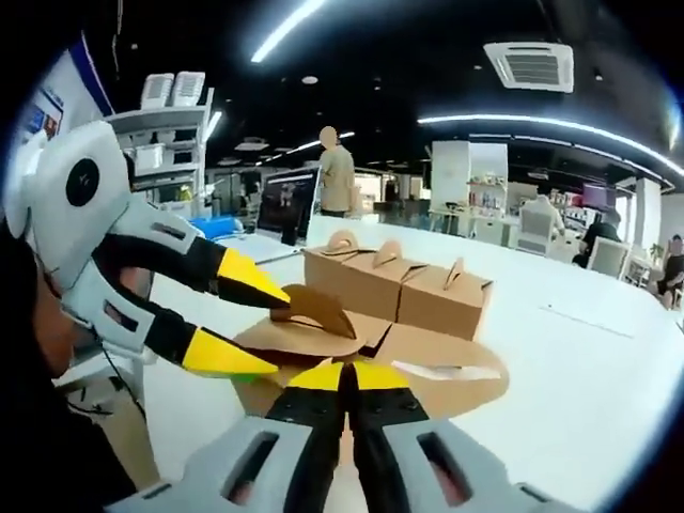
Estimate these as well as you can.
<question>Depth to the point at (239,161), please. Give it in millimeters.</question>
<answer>It's about 4912 mm away.</answer>
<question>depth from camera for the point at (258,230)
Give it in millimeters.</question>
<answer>Depth: 857 mm.</answer>
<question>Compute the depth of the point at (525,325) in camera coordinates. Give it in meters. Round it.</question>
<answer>I'd estimate 0.28 m.</answer>
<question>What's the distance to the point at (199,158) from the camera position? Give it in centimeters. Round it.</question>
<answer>About 153 cm.</answer>
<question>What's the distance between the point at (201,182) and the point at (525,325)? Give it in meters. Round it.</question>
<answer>I'd say 2.19 m.</answer>
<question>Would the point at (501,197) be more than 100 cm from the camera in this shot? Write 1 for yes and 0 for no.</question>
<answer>1</answer>
